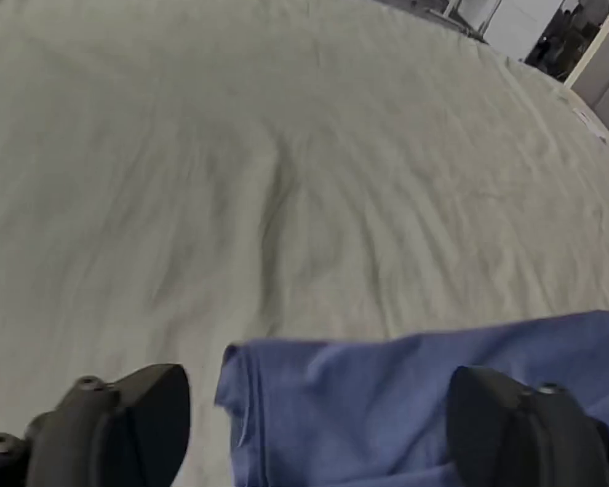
Input: The surface at x=403, y=136 is how far from the surface at x=501, y=5?
Output: Just about 3.611 meters.
Input: So how far away from us is the surface at x=589, y=82 in this picture?
Output: I'd estimate 0.930 meters.
Input: Quick one: depth of the surface at x=218, y=192?
Output: About 0.269 meters.
Input: Is it the surface at x=501, y=5 or the surface at x=535, y=279 that's closer to the camera?
Output: The surface at x=535, y=279, I think.
Input: Can you tell how far the surface at x=403, y=136 is from the camera?
Output: I'd say 0.396 meters.
Input: What's the distance from my viewpoint to the surface at x=237, y=457?
Output: It's about 0.164 meters away.
